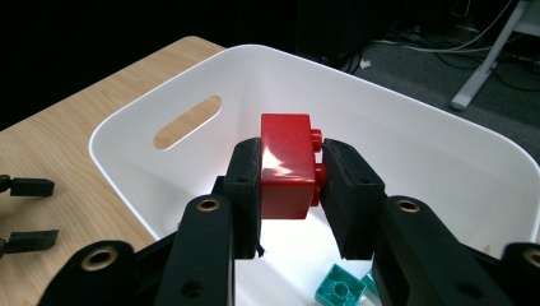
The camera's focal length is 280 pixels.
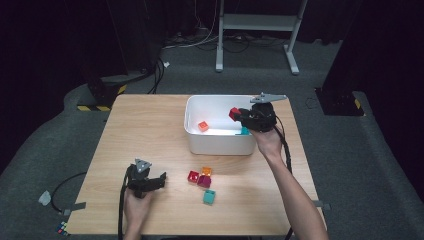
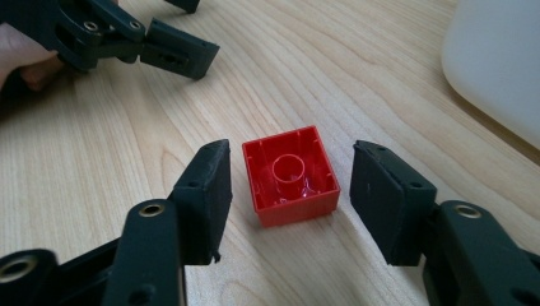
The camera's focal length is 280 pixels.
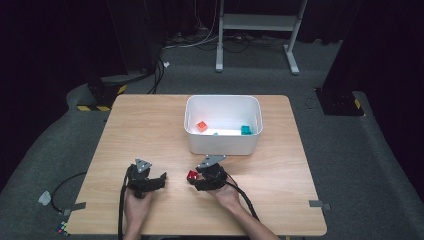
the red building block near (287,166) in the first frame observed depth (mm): 97
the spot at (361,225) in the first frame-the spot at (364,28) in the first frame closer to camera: spot at (361,225) in the first frame
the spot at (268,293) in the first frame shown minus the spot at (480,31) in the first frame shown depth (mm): -1412
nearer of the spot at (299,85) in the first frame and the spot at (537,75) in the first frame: spot at (299,85) in the first frame
